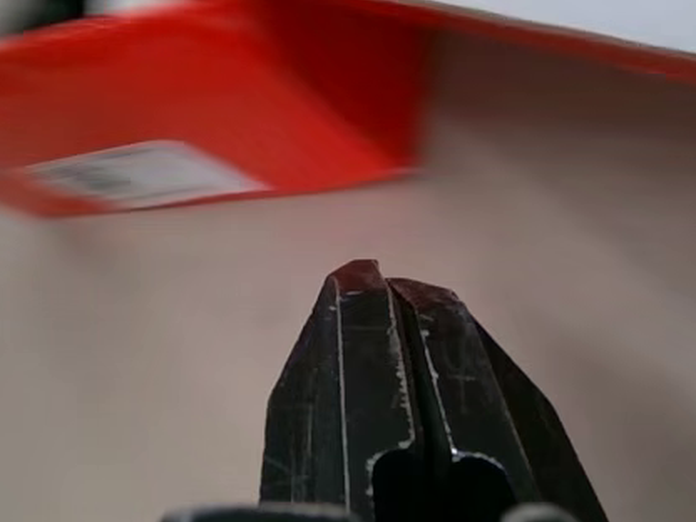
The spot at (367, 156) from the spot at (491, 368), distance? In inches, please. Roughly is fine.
about 4 in
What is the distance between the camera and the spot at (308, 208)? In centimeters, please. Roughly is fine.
about 17 cm
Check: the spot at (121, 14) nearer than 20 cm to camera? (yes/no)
yes
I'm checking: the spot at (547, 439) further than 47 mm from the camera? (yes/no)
yes
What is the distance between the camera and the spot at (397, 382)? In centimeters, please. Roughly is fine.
about 7 cm
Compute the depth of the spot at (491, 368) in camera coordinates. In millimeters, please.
about 72 mm
